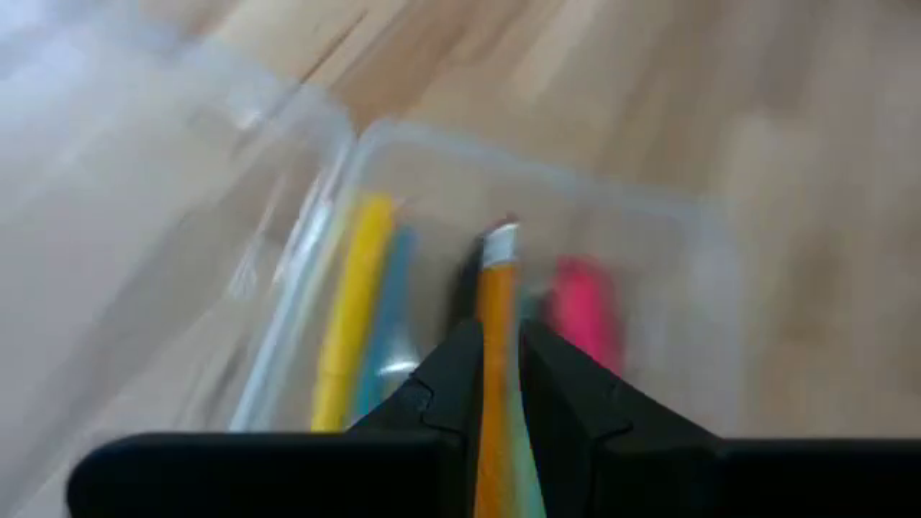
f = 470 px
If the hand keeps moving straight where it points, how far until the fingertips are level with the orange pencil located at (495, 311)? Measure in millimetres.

about 46 mm

